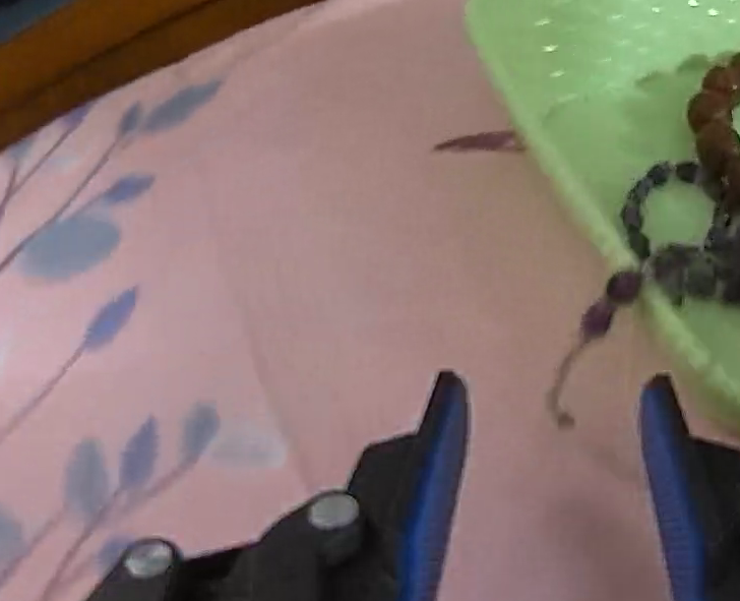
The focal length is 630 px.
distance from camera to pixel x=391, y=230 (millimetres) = 192
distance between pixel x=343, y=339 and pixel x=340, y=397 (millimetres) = 18
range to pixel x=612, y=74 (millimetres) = 192
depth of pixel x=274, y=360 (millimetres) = 175
